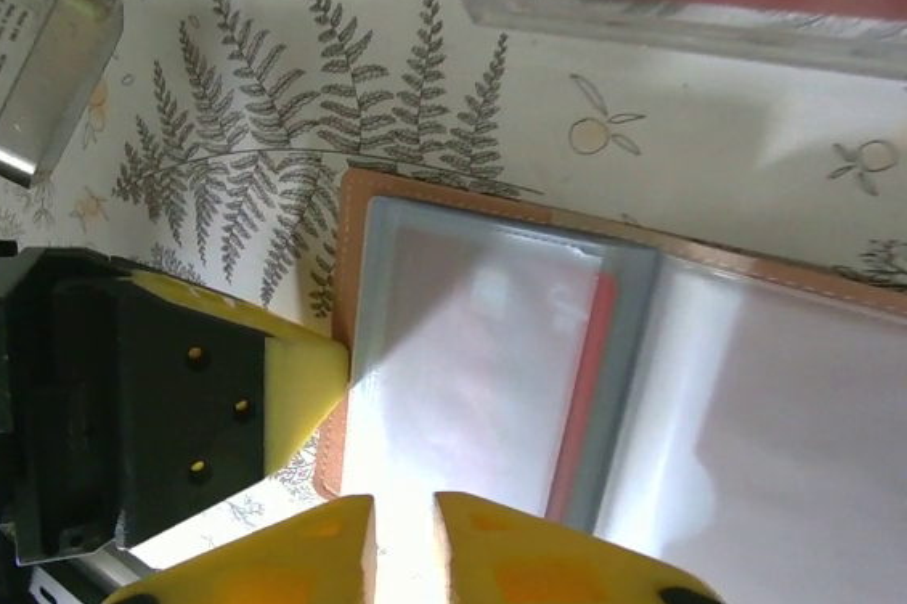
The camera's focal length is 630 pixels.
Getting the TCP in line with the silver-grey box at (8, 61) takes 73 millimeters to the left and 61 millimeters up.
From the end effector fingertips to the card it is 58 millimeters.
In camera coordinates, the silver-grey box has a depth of 115 millimeters.
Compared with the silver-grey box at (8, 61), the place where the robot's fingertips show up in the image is lower.
